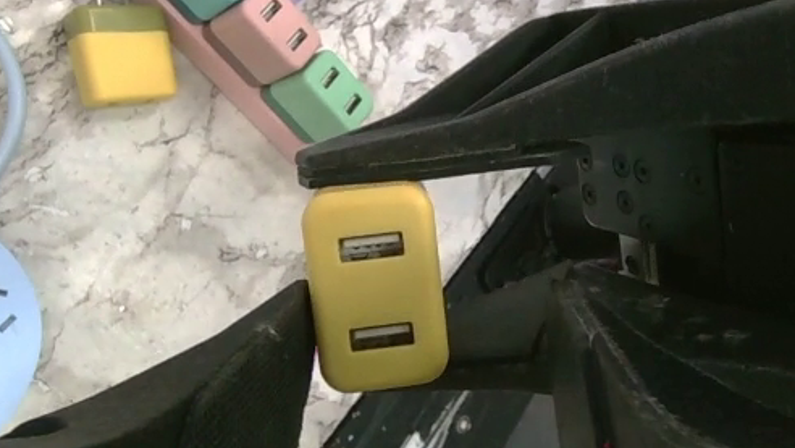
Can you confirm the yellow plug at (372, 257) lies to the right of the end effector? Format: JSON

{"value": false}

